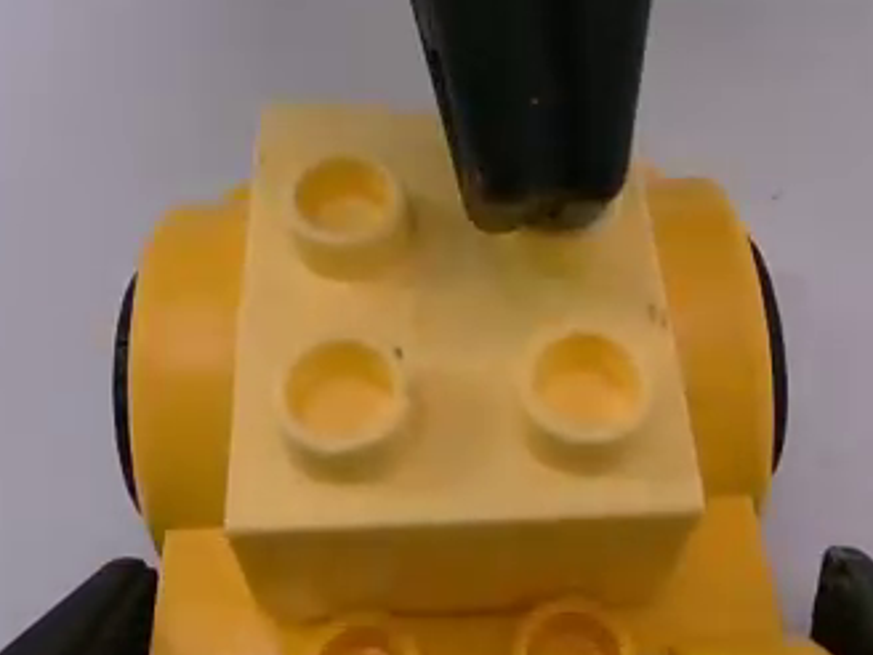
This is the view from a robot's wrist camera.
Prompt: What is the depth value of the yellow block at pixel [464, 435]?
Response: ~2.9 inches

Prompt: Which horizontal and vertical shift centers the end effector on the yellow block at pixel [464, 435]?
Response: 0.1 inches left, 1.1 inches up

